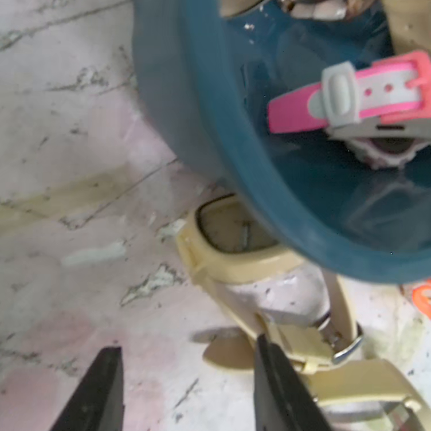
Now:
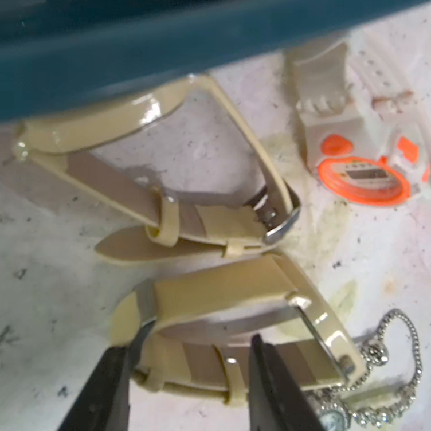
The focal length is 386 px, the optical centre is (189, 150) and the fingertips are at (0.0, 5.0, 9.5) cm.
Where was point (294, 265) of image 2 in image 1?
[396, 369]
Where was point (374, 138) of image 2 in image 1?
out of view
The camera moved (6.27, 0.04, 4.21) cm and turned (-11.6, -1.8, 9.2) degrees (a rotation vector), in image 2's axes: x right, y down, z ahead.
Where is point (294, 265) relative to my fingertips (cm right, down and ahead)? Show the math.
Match in image 1: (396, 369)
Lens distortion: small
With the camera's turn undone = (396, 369) rotated by (11.6, 1.8, -9.2) degrees = (419, 245)
Disparity in x = 419 - 294 = 125 px
Pixels from centre = 419 - 189 = 230 px
Depth = (focal length × move right - pixels from centre × move ahead) / disparity = (386 × 6.27 - 230 × 4.21) / 125 = (2420.22 - 968.3) / 125 = 1451.92 / 125 = 11.6 cm
Right of the camera ≈ 3.2 cm
Down from the camera ≈ 3.2 cm
Offset = (right, down, depth) - fingertips = (3.2, 3.2, 11.6) - (0.0, 5.0, 9.5) = (3.2, -1.8, 2.1) cm
Is that point where the fingertips would close? no
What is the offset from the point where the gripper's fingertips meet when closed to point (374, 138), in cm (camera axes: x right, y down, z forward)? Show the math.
Match in image 1: out of view, so can't triangulate
Depth ≈ 10.4 cm
Right of the camera = (x - centre x) × depth / focal length = (374 - 189) × 10.4 / 386 = 5.0 cm
Down from the camera = (y - centre y) × depth / focal length = (138 - 150) × 10.4 / 386 = -0.3 cm
Offset = (right, down, depth) - fingertips = (5.0, -0.3, 10.4) - (0.0, 5.0, 9.5) = (5.0, -5.3, 0.9) cm
Is that point where the fingertips would close? no
